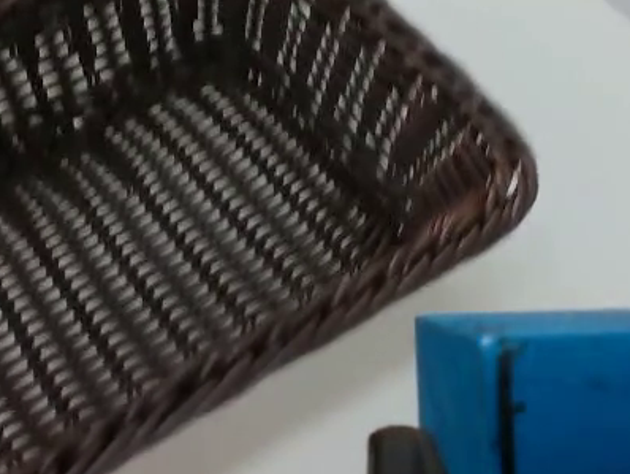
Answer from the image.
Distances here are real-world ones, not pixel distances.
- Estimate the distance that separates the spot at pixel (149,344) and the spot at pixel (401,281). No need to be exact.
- approx. 152 mm
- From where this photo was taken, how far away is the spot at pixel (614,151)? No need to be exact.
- approx. 641 mm
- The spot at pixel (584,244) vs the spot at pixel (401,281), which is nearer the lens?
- the spot at pixel (401,281)
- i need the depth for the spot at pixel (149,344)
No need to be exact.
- approx. 476 mm
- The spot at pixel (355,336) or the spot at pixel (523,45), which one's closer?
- the spot at pixel (355,336)
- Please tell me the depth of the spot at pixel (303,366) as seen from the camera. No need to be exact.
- approx. 507 mm
